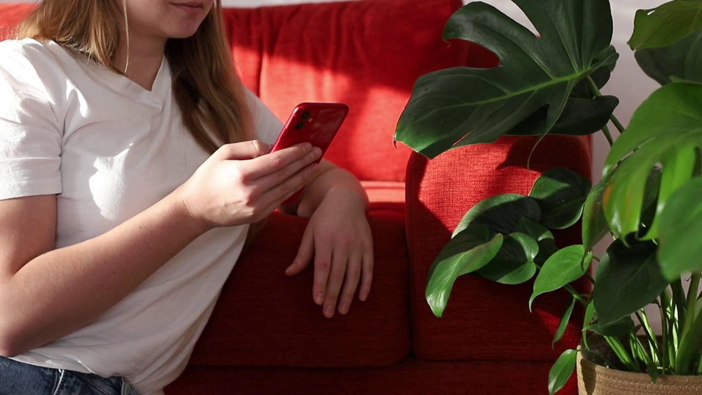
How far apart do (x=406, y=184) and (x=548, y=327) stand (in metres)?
0.32

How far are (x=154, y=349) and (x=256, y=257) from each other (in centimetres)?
22

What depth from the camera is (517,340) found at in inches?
41.9

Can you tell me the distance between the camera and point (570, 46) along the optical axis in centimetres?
91

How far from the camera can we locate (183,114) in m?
1.08

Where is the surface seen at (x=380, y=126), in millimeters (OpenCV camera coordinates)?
(74, -175, 1666)

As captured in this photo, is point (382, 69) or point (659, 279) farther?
point (382, 69)

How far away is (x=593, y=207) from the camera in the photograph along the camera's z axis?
0.78m

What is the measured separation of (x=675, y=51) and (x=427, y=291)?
0.45 m

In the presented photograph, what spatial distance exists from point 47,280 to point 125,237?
0.10m

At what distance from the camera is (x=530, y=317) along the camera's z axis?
3.47 ft

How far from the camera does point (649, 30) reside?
909 millimetres

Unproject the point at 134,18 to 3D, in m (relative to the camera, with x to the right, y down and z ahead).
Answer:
(-0.33, -0.27, 1.02)

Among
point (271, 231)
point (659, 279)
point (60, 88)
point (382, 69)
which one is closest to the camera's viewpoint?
point (659, 279)

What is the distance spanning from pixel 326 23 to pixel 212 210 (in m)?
1.03

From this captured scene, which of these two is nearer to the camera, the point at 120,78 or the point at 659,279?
the point at 659,279

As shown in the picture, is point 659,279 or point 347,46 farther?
point 347,46

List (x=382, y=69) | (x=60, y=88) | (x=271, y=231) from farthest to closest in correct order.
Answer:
(x=382, y=69)
(x=271, y=231)
(x=60, y=88)

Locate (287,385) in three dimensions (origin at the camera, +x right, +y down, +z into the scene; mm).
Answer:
(-106, 311, 1122)

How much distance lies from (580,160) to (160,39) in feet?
2.26

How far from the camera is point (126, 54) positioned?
106 cm

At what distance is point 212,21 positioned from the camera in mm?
1171

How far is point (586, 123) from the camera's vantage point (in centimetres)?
93
